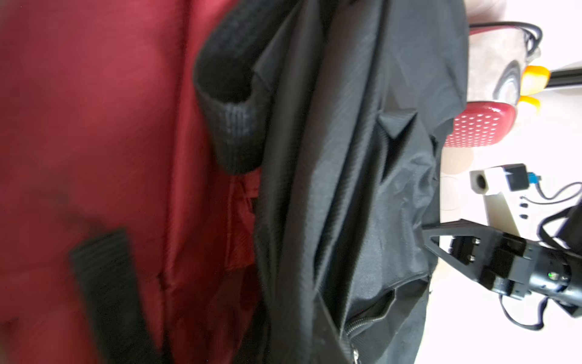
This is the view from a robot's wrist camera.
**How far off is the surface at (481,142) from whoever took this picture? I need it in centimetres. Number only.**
51.0

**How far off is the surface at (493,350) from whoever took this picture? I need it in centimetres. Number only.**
56.5

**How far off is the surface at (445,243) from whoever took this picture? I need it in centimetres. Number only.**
28.4

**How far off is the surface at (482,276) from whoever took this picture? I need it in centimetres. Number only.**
25.0

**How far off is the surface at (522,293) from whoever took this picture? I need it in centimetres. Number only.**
22.4

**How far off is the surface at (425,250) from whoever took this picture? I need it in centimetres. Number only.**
26.7

